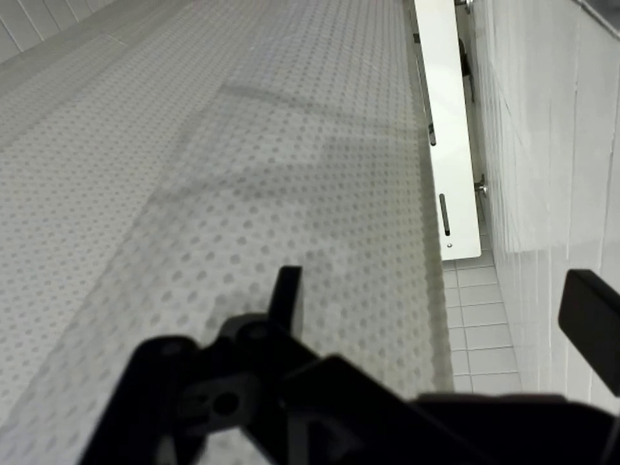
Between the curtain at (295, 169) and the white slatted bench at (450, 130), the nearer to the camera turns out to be the curtain.
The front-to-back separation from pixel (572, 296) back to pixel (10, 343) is 0.142 m.
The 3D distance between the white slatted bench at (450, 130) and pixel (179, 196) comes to 1.089 m.
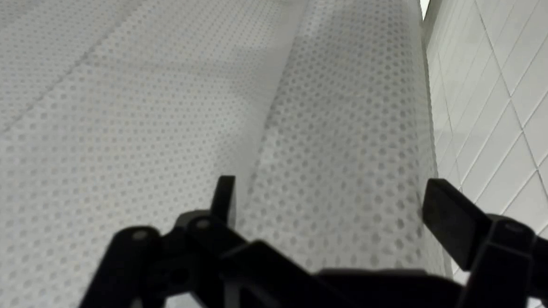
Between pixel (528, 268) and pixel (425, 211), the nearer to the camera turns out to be pixel (528, 268).
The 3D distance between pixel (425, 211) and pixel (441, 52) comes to 1.021 m.
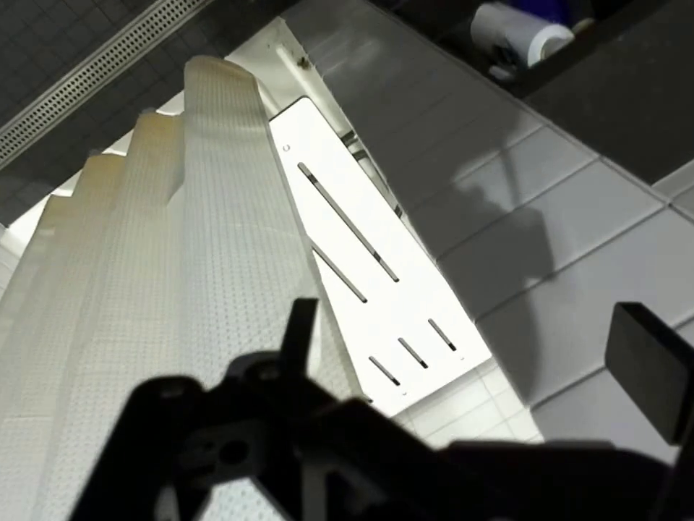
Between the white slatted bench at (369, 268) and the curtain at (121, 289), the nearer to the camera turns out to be the curtain.
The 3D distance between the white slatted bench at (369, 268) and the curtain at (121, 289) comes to 0.563 m.
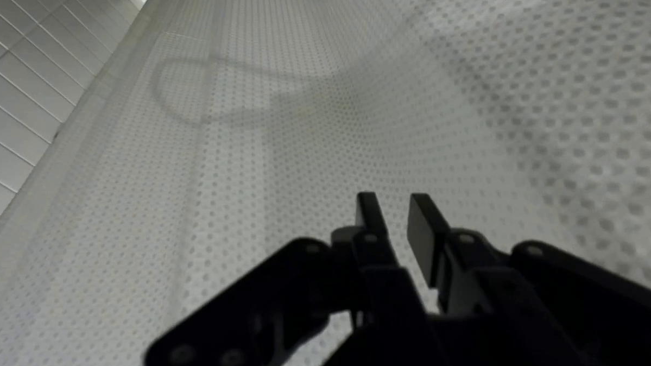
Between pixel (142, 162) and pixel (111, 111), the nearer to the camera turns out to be pixel (142, 162).
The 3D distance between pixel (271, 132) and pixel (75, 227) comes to 0.208 m.
